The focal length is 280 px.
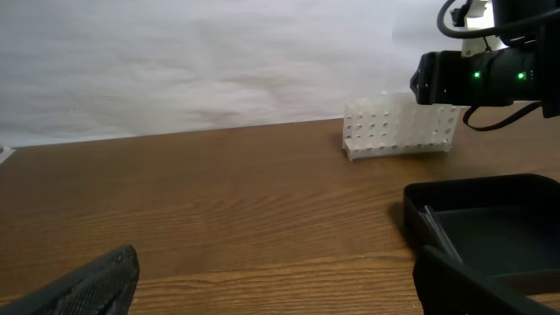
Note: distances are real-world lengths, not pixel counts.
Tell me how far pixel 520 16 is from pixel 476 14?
8.4 centimetres

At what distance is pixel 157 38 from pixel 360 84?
1.384 feet

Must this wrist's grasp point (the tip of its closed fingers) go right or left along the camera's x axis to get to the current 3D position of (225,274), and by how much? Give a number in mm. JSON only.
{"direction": "left", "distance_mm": 51}

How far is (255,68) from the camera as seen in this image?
57.9 cm

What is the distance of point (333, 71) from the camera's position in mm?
595

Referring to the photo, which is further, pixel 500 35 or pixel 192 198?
pixel 192 198

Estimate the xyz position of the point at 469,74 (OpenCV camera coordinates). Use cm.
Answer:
(22.6, -9.6, 32.5)

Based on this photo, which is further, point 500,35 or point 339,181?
point 339,181

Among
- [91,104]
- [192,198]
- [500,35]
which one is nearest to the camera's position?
[500,35]

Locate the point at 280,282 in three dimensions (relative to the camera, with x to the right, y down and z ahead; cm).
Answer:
(0.7, 12.6, 28.7)

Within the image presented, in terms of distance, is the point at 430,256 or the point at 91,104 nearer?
the point at 430,256

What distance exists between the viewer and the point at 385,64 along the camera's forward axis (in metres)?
0.596

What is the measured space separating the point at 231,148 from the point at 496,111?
588mm

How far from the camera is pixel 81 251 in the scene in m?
0.340

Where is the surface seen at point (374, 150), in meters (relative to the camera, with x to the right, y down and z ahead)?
(0.169, -0.012, 0.479)

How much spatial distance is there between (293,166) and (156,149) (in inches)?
11.27

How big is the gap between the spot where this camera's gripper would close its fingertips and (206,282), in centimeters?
22.7

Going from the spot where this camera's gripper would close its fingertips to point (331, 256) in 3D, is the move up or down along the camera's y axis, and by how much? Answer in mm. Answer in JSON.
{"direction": "down", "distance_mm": 72}

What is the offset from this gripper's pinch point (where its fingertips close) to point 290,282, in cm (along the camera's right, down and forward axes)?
(1.6, 9.0, 19.0)

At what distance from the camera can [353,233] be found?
0.338 meters

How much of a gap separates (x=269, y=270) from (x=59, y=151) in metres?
0.548

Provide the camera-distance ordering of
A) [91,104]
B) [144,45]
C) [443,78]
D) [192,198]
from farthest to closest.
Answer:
[91,104] > [144,45] > [192,198] > [443,78]

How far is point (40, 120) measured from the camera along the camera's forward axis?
23.42 inches

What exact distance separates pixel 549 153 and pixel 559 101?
0.304 m

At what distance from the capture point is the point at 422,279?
89 millimetres

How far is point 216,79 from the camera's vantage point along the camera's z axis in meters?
0.585

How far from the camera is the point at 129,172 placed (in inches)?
19.49
